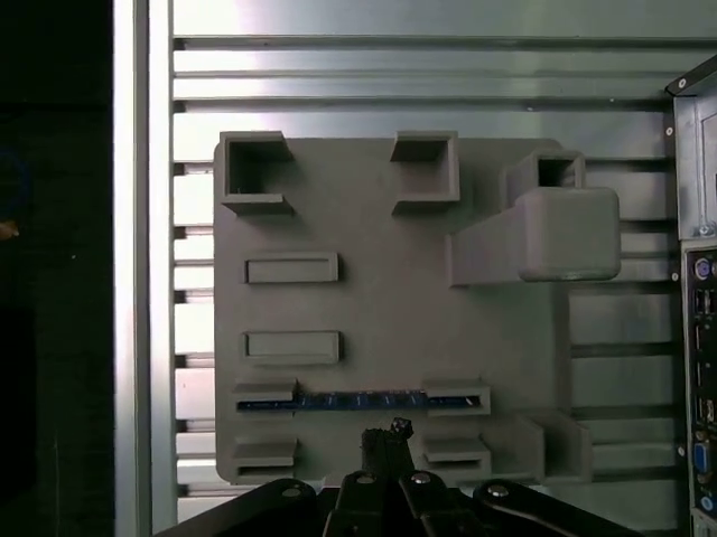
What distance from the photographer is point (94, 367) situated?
1058mm

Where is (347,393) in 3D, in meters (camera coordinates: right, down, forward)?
(-0.005, 0.070, 0.263)

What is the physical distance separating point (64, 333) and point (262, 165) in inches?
41.18

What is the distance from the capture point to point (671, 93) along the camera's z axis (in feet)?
0.914

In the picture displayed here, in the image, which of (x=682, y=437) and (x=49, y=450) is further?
(x=49, y=450)

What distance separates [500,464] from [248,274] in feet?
0.626

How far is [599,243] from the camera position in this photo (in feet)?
0.439

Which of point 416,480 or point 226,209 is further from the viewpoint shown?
point 226,209

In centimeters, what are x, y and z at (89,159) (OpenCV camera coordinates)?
(-65.7, -28.3, 107.8)

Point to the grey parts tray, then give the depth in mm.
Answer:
[370, 301], 270 mm

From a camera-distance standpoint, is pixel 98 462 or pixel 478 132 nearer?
pixel 478 132

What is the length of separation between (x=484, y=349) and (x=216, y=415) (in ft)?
0.550

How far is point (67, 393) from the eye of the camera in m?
1.056

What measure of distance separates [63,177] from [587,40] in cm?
117.9

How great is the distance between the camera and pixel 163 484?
27.0 centimetres

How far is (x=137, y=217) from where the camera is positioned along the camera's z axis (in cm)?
27.5

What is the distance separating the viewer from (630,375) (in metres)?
0.281

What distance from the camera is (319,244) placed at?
270 millimetres
